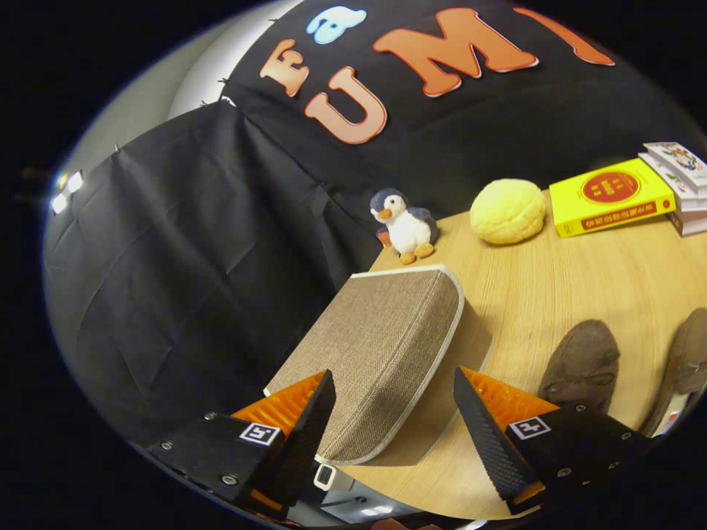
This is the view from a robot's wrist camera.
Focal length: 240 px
(1) Range to the small plush penguin at (x=404, y=224)?
Options: 28.1cm | 59.5cm | 19.3cm | 40.9cm
Solution: 59.5cm
(2) Which is closer: the surface at (x=349, y=424), the wooden table at (x=577, y=287)?
Options: the wooden table at (x=577, y=287) | the surface at (x=349, y=424)
Solution: the surface at (x=349, y=424)
(3) Range to the round yellow bun-shaped cushion at (x=508, y=210)?
Options: 66.8cm | 36.5cm
Solution: 36.5cm
(4) Which is nearer to us in this shot, the surface at (x=200, y=242) or the storage box at (x=375, y=353)?
Options: the surface at (x=200, y=242) | the storage box at (x=375, y=353)
Solution: the storage box at (x=375, y=353)
